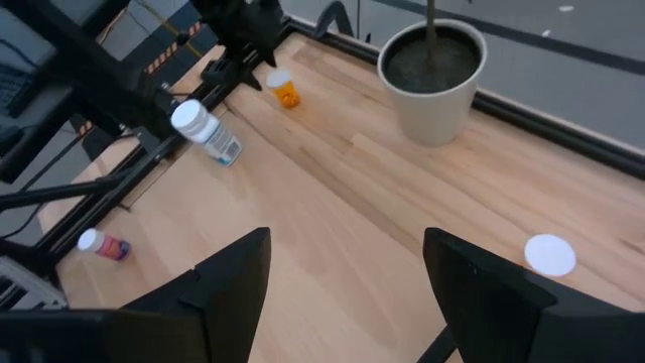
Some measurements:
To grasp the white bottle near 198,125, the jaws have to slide left.
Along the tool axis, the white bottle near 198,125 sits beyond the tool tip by 27.4 centimeters.
